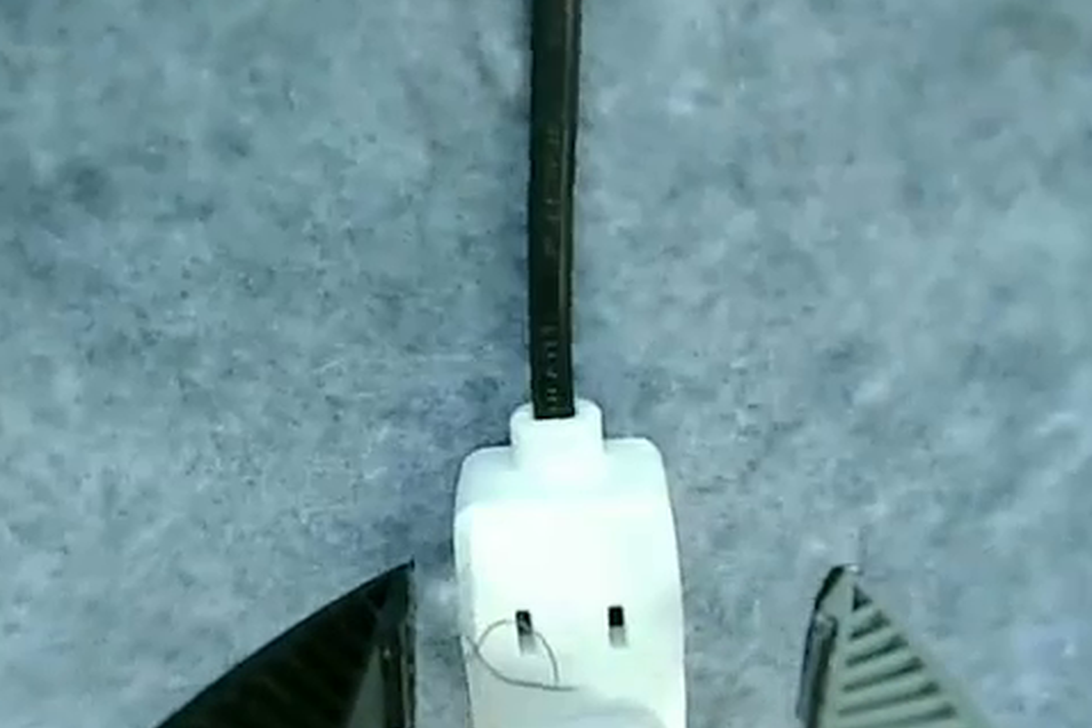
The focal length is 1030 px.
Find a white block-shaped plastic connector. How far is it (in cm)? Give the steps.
Location: (564, 511)
Opposite edges: (462, 615), (681, 600)
Size in pixels = √((681 − 462)² + (615 − 600)²) = 220 px
True size ≈ 2.6 cm
Depth = focal length × true size ÷ size in pixels = 1030 × 2.6 ÷ 220 = 12.2 cm
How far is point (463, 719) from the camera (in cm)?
16.5
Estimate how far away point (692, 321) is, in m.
0.13
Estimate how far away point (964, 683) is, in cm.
15.8
